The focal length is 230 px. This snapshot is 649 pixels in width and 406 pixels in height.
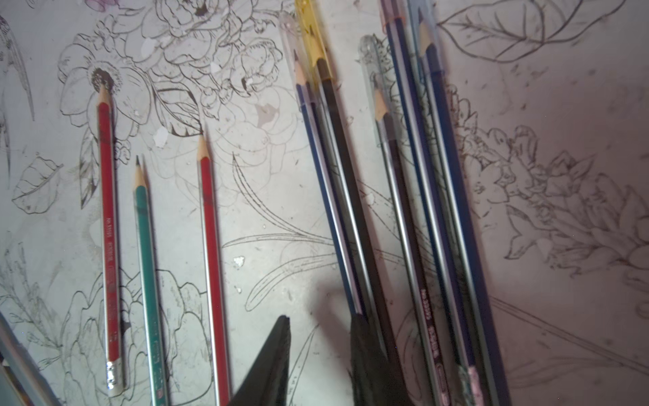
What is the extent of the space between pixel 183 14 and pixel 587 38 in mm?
201

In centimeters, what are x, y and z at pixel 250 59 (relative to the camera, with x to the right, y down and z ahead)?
(-3.8, -7.3, 12.7)

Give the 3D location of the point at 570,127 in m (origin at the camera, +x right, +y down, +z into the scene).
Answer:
(0.098, -0.026, 0.088)

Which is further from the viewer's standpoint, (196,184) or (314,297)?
(196,184)

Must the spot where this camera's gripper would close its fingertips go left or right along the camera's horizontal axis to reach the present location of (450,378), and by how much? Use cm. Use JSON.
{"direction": "right", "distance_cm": 5.4}

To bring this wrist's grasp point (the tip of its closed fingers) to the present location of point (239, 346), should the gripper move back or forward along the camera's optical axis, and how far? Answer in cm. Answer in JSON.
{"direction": "forward", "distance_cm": 2.6}

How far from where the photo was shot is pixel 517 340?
0.09 m

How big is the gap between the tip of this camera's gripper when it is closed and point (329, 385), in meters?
0.03

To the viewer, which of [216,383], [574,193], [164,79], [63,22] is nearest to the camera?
[574,193]

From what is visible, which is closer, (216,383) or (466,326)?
(466,326)

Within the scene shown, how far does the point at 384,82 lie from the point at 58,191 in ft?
0.75

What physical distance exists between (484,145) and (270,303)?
12.0 centimetres

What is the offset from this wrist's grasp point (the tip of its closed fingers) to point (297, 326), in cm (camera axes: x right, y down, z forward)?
(-1.1, 0.8, 1.8)

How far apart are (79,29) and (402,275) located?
0.26 meters

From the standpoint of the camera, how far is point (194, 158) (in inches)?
5.27

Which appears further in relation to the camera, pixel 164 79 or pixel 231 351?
pixel 164 79

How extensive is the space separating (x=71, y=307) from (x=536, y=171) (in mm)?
274

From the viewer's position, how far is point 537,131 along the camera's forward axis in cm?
9.1

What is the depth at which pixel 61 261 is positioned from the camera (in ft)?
0.52

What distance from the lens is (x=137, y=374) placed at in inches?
5.44

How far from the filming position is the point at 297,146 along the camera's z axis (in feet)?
0.39

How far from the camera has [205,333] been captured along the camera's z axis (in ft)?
0.42

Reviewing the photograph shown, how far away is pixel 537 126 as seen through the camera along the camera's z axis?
0.09 meters

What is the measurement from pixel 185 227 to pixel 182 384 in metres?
0.08

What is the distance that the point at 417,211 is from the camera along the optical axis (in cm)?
10.2

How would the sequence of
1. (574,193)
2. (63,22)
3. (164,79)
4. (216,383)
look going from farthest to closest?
(63,22)
(164,79)
(216,383)
(574,193)

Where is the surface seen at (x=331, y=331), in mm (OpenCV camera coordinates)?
(6, 59, 109)
